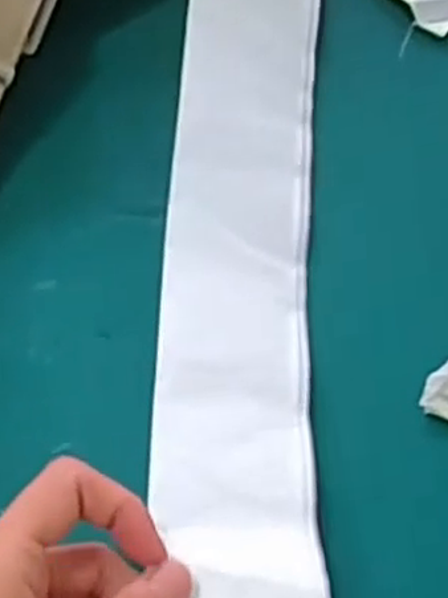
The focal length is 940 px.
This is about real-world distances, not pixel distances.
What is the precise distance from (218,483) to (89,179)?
167 millimetres

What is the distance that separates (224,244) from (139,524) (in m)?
0.138

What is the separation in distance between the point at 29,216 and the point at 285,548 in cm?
19.2

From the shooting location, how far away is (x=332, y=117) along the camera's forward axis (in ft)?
1.448

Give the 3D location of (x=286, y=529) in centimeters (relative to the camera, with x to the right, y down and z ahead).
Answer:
(2.2, 8.1, 32.2)

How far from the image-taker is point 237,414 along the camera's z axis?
34.8cm

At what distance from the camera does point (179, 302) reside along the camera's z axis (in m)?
0.370

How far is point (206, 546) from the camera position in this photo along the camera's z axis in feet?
1.019

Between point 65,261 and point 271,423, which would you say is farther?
point 65,261

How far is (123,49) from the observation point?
468 mm

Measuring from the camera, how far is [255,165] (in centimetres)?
41.2

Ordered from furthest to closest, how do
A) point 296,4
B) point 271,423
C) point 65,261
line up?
point 296,4 → point 65,261 → point 271,423

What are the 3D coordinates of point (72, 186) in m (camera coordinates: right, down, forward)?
(-0.067, -0.049, 0.429)

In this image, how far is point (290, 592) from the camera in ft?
0.993

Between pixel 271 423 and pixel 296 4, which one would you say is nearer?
pixel 271 423

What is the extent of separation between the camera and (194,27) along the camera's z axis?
435 millimetres

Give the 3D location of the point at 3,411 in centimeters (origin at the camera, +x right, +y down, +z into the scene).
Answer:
(-8.8, 4.5, 37.5)

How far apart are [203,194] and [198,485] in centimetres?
13.0

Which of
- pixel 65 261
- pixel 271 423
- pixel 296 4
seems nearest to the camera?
pixel 271 423

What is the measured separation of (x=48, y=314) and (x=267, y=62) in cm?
15.0

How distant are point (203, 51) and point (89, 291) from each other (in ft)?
0.384

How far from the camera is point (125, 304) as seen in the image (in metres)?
0.398
